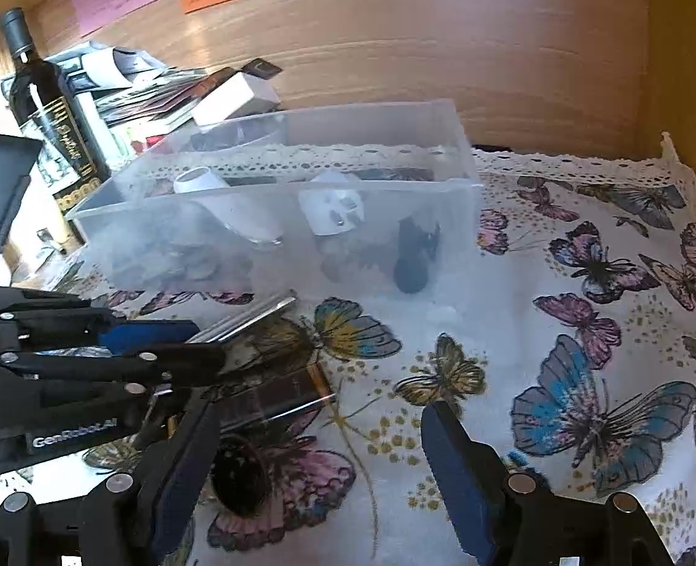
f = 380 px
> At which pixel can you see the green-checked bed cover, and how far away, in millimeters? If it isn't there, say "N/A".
N/A
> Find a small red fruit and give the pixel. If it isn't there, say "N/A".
N/A
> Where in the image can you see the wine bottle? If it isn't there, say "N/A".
(x=43, y=99)
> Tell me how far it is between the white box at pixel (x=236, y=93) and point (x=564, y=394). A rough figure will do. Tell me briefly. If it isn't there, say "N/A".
About 369 mm, straight-line.
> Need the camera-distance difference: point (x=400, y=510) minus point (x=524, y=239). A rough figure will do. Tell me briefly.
Close to -118 mm.
